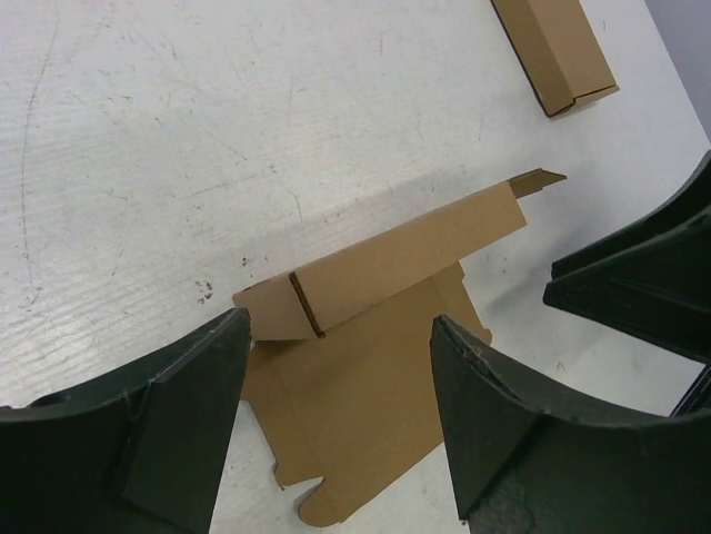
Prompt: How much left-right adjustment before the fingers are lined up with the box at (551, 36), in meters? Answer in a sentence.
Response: The lateral shift required before the jaws line up with the box at (551, 36) is 0.168 meters to the right.

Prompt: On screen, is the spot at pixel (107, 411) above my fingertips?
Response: No.

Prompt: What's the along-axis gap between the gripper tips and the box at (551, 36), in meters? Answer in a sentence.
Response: The approach-axis offset between the TCP and the box at (551, 36) is 0.307 meters.

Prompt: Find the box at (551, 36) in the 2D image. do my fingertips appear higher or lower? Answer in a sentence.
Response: In the 2D image, the fingertips appear lower than the box at (551, 36).

